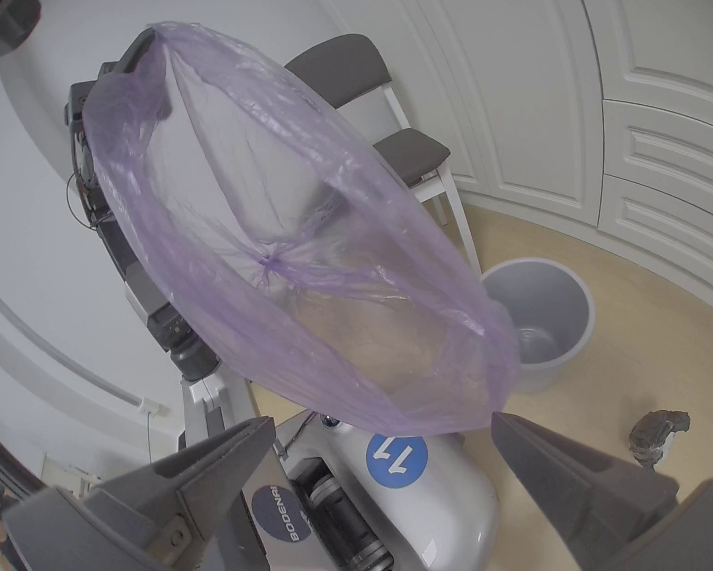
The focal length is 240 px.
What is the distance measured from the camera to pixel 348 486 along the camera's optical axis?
307 mm

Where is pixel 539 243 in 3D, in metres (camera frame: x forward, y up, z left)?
(0.645, 0.148, -0.596)

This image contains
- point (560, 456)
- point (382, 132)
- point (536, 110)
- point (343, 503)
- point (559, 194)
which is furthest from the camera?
point (382, 132)

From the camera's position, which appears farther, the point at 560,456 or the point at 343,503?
the point at 343,503

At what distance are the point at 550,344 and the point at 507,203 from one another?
0.539 m

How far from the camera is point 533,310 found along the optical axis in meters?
0.462

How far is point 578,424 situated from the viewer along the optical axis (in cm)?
32.1

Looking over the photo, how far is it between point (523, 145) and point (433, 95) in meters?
0.334

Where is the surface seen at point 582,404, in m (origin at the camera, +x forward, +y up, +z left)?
(0.338, -0.253, -0.484)

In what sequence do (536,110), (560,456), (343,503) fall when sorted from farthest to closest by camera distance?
1. (536,110)
2. (343,503)
3. (560,456)

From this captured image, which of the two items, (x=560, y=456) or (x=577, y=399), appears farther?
(x=577, y=399)

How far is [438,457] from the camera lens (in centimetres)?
27.1

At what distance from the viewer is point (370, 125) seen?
105.5 cm

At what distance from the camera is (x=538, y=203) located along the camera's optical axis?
2.011ft

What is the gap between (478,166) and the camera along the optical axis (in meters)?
0.732

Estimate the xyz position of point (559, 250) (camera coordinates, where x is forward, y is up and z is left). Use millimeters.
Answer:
(586, 119, -629)

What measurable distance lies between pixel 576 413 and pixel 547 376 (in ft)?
0.553

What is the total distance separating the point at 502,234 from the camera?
0.757 m

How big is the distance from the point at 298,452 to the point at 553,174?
92.4 centimetres

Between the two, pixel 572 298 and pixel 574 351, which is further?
pixel 572 298

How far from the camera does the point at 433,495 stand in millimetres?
233

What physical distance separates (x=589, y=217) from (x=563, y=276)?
1.143ft

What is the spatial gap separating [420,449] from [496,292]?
0.345m
